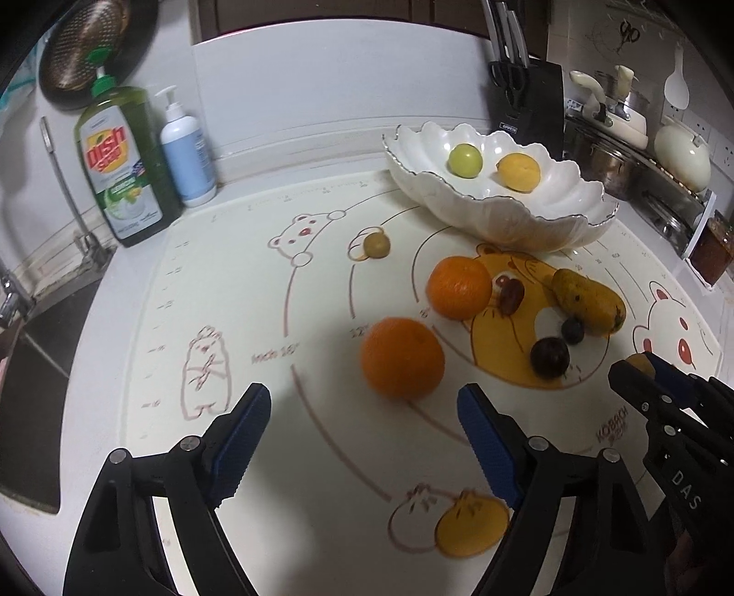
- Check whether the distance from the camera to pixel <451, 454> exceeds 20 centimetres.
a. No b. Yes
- a.
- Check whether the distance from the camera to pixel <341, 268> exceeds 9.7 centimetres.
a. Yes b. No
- a.
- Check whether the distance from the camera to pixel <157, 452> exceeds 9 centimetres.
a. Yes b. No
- a.
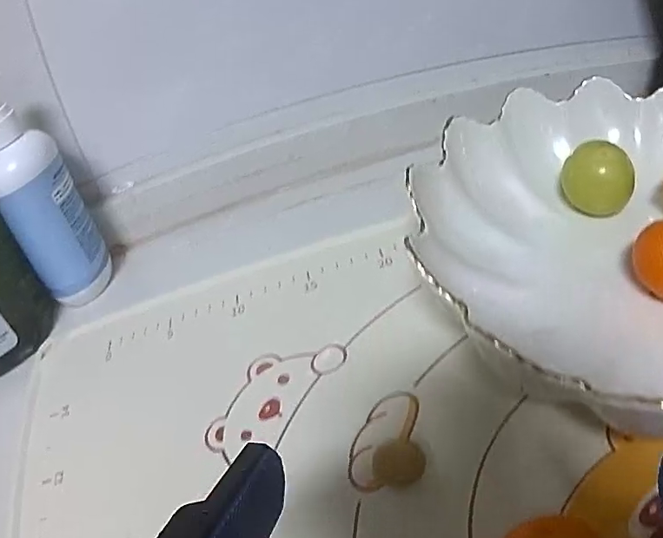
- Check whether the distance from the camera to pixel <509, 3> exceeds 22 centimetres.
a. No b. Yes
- b.
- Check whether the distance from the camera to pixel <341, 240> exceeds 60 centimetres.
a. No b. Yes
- a.
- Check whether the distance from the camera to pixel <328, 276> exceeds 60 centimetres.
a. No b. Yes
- a.
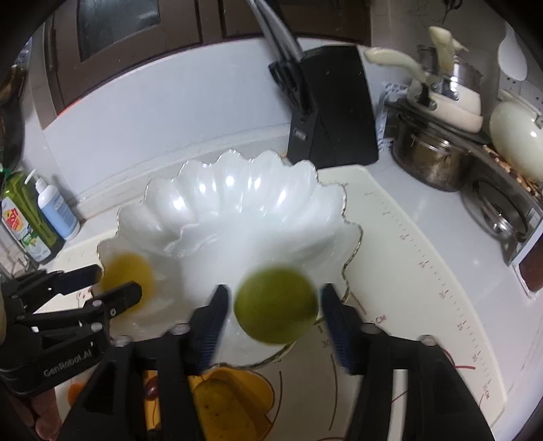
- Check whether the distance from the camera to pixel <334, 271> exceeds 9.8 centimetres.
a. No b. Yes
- b.
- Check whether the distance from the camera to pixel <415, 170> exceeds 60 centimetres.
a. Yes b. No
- b.
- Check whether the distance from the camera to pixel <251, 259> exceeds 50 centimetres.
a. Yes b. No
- b.
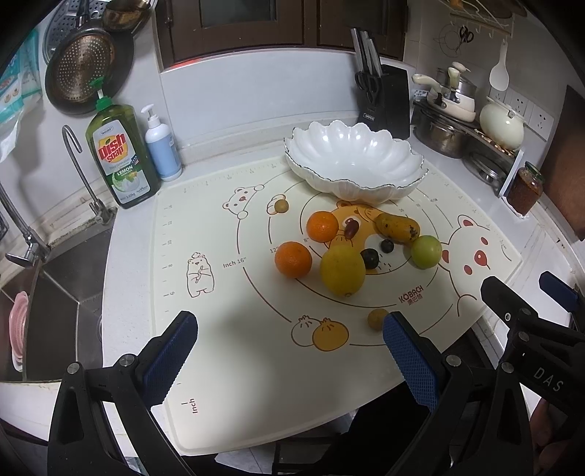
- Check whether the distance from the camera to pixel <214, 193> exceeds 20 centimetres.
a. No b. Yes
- b.
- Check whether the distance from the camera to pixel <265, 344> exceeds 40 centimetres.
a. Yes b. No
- b.
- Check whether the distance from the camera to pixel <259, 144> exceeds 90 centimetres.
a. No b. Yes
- a.
